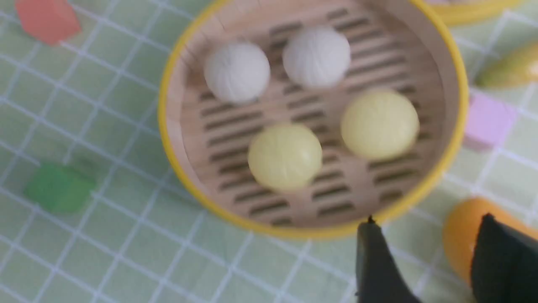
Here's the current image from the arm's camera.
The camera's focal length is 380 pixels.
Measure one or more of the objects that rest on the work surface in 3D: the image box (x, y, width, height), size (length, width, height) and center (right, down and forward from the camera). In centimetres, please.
green block: [24, 162, 72, 51]; [4.3, 3.9, 3.6]; [-19.1, 3.3, 36.4] cm

